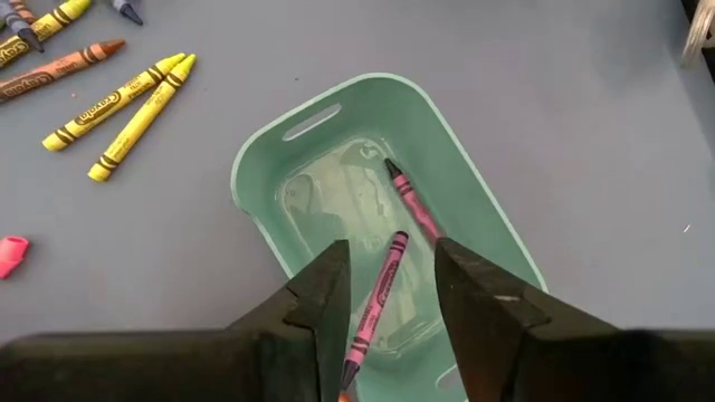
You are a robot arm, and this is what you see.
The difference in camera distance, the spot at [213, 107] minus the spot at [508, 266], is 3.4 cm.
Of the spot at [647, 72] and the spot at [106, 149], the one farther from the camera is the spot at [647, 72].
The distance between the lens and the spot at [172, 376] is 3.6 cm.
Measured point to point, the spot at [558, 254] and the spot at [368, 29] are 19.5 cm apart.
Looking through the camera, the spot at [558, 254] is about 23.9 cm away.
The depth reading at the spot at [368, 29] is 24.1 cm.
